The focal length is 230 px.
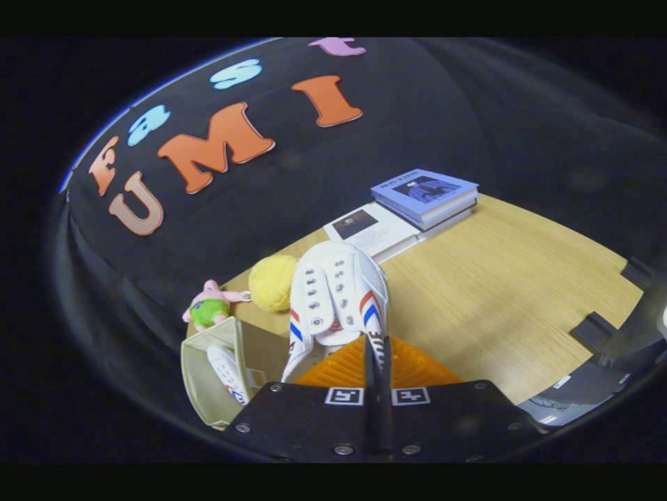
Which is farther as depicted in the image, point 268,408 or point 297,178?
point 297,178

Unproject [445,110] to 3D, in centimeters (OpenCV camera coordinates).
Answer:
(39.8, -64.9, 65.9)

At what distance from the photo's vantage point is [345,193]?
818 millimetres

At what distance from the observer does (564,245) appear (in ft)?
0.81

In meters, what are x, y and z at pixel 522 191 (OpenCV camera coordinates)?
(0.845, -0.333, 0.745)

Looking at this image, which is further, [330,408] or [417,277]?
[417,277]

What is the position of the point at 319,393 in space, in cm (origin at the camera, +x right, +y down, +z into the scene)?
(-0.8, 6.0, 6.9)

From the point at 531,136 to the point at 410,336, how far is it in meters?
0.96

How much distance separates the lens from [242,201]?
764 mm

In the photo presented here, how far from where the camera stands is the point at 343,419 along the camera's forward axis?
0.05 metres

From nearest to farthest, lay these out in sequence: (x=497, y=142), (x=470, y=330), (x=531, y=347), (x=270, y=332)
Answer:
(x=531, y=347)
(x=470, y=330)
(x=270, y=332)
(x=497, y=142)

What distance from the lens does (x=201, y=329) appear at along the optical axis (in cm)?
51.9

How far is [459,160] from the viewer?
78.4 cm

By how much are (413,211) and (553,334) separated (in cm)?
36.2

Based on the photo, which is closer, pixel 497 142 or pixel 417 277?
pixel 417 277

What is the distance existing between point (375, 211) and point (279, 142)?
42.9cm

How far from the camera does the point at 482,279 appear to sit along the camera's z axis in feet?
1.02

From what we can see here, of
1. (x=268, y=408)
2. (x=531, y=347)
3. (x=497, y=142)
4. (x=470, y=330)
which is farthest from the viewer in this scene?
(x=497, y=142)

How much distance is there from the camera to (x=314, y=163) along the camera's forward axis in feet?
2.43

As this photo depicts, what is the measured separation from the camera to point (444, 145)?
29.40 inches

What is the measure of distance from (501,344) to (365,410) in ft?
0.89

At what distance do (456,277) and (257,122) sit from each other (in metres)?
0.78

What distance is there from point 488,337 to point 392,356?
0.748 ft
